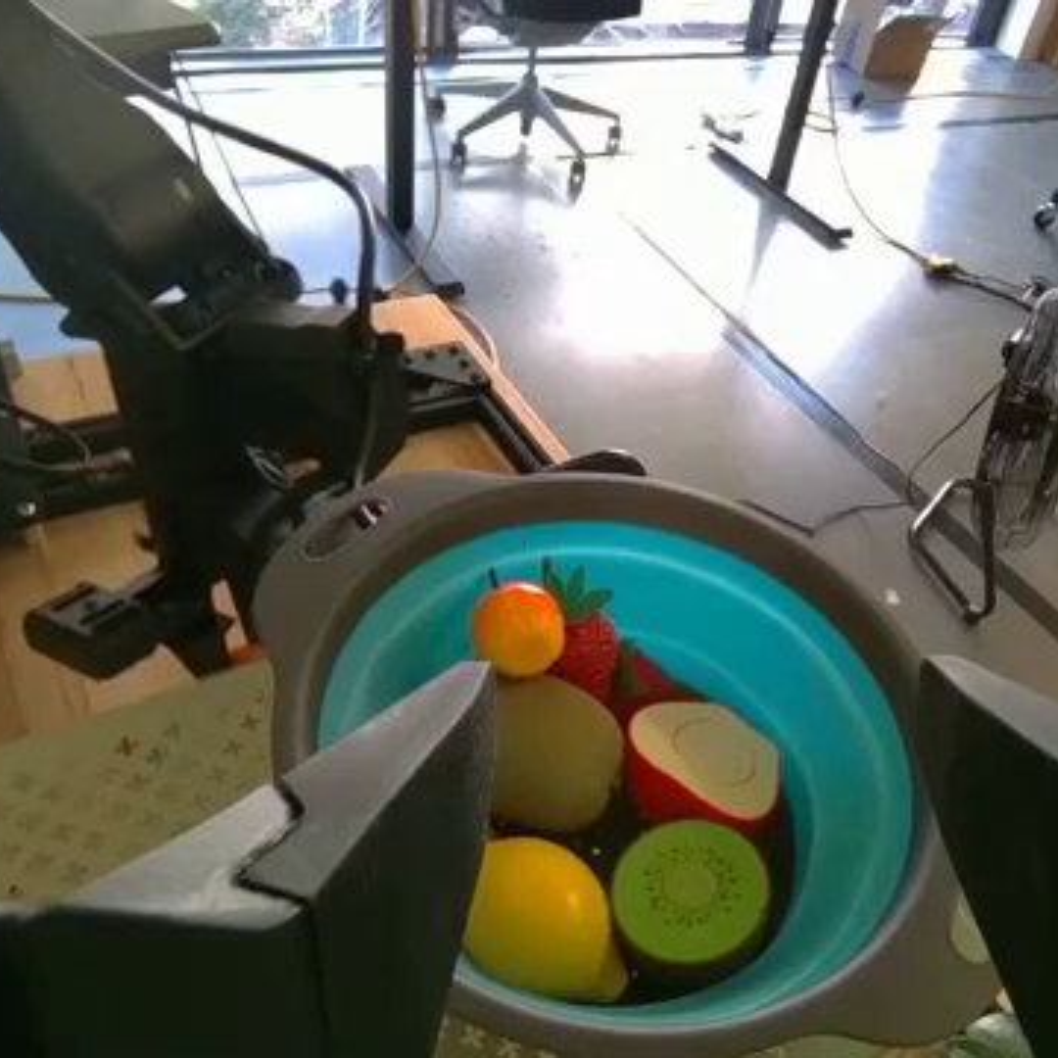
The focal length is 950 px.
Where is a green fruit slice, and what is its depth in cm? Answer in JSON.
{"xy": [689, 871], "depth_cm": 28.4}
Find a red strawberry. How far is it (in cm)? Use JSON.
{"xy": [592, 642], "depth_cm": 33.2}
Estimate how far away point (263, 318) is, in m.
0.385
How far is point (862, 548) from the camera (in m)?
2.018
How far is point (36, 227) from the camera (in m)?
0.366
